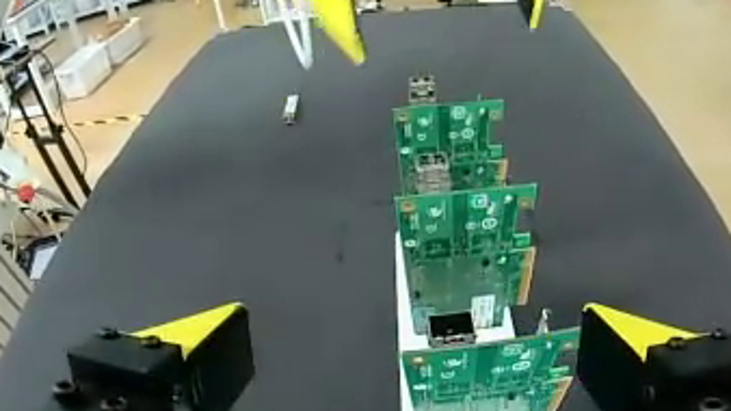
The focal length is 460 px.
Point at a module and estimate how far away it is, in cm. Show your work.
Pixel: (468, 243)
Endpoints: (408, 271), (535, 259)
Span in the image = √((535 − 408)² + (271 − 259)²) = 128 px
True span ≈ 6.8 cm
Distance = focal length × true span / span in the image = 460 × 6.8 / 128 = 24.4 cm
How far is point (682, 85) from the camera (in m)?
1.983
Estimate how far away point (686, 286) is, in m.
0.307
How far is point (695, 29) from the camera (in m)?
2.537
